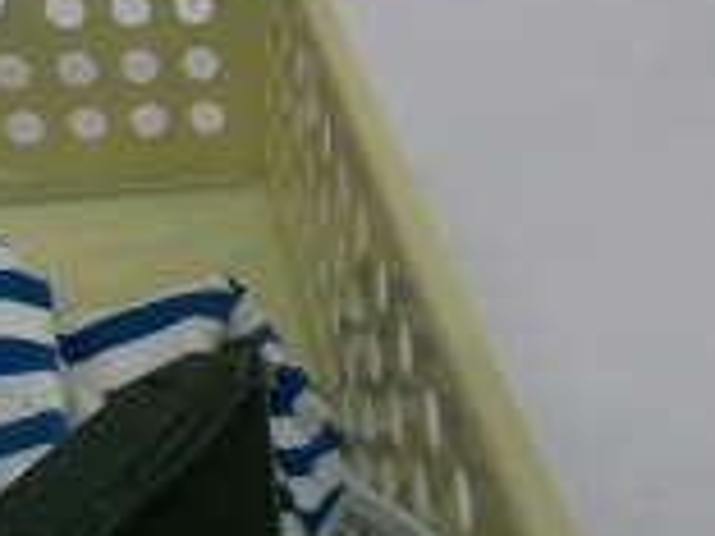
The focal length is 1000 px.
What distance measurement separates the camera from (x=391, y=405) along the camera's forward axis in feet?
0.55

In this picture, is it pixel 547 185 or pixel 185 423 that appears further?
pixel 547 185

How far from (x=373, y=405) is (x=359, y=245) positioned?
0.094 ft

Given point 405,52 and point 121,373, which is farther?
point 405,52

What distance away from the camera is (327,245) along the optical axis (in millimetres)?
209

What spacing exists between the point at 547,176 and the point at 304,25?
12.3cm

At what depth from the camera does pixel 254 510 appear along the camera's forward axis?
8.9 centimetres

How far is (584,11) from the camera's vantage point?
15.93 inches

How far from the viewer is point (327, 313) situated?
0.22m

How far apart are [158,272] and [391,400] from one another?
0.12 metres

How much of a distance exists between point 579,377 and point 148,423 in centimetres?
17.6

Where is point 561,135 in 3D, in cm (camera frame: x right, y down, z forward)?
(6.9, -4.5, 33.2)

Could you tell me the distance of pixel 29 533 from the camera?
0.07 meters

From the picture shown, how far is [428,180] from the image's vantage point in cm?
31.0

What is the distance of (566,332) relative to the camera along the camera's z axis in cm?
25.6

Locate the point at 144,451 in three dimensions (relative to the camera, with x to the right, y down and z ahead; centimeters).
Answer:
(-1.5, 1.4, 7.7)

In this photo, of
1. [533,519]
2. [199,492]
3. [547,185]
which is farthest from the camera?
[547,185]

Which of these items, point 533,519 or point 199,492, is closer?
point 199,492

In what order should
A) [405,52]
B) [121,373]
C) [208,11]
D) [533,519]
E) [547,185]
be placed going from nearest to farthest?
[533,519] < [121,373] < [208,11] < [547,185] < [405,52]

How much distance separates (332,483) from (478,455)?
0.291 feet

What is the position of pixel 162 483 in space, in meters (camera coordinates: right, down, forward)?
(-0.014, 0.016, 0.075)

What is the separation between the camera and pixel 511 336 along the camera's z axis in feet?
0.84

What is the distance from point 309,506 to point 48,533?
0.14 meters
